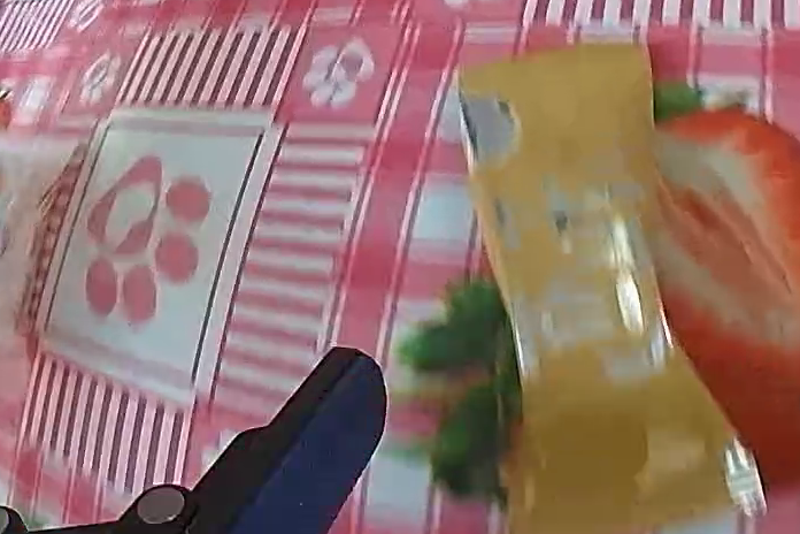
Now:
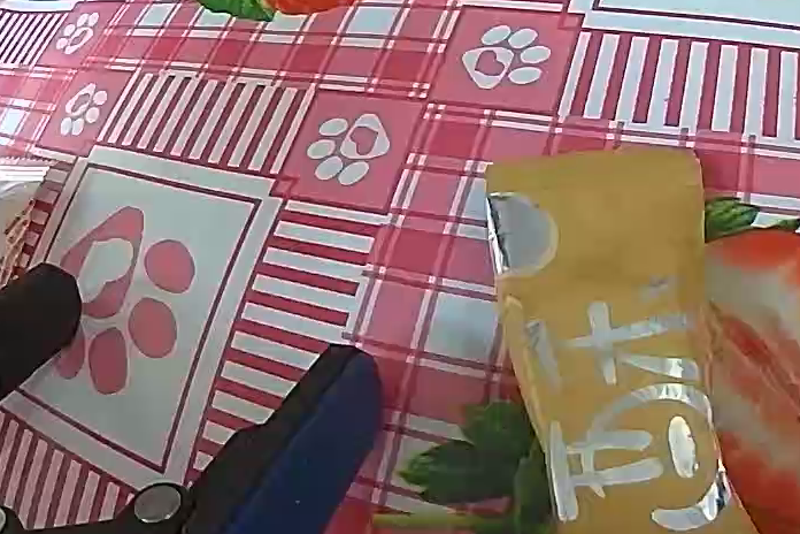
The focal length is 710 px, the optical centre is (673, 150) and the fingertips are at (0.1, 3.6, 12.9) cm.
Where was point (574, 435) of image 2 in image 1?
[535, 302]
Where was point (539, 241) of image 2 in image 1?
[505, 135]
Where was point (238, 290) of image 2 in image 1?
[249, 212]
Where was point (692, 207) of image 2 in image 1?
[643, 93]
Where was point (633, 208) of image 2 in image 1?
[590, 98]
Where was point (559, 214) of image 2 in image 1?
[522, 109]
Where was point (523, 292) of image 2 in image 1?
[492, 182]
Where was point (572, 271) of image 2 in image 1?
[535, 158]
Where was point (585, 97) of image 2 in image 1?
[546, 3]
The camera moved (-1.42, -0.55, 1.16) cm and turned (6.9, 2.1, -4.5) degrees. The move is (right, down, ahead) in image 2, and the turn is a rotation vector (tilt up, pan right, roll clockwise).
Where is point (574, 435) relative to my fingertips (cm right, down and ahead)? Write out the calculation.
In image 1: (535, 302)
Lens distortion: significant, but it mostly cancels in the depth
Without the rotation = (535, 302) rotated by (-6.9, -2.1, 4.5) degrees = (487, 383)
Shift in x = 487 - 574 = -87 px
Pixels from centre = 487 - 673 = -186 px
Depth = (focal length * move right - pixels from centre * move ahead) / shift = (710 * (-1.42) - (-186) * 1.16) / (-87) = (-1008.2 - (-215.76)) / (-87) = -792.44 / (-87) = 9.1 cm
Right of the camera ~ -1.4 cm
Down from the camera ~ 3.9 cm
From the fingertips = (right, down, depth) - fingertips = (-1.4, 3.9, 9.1) - (0.1, 3.6, 12.9) = (-1.5, 0.3, -3.8) cm
Would the fingertips close on that exact spot? maybe
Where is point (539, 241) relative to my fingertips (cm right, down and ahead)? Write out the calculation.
In image 1: (505, 135)
Lens distortion: small
Without the rotation = (505, 135) rotated by (-6.9, -2.1, 4.5) degrees = (475, 207)
Shift in x = 475 - 539 = -64 px
Pixels from centre = 475 - 673 = -198 px
Depth = (focal length * move right - pixels from centre * move ahead) / shift = (710 * (-1.42) - (-198) * 1.16) / (-64) = (-1008.2 - (-229.68)) / (-64) = -778.52 / (-64) = 12.2 cm
Right of the camera = (x - centre x) * depth / focal length = (539 - 673) * 12.2 / 710 = -2.3 cm
Down from the camera = (y - centre y) * depth / focal length = (241 - 150) * 12.2 / 710 = 1.6 cm
From the fingertips = (right, down, depth) - fingertips = (-2.3, 1.6, 12.2) - (0.1, 3.6, 12.9) = (-2.4, -2.0, -0.7) cm
Would the fingertips close on that exact spot? no
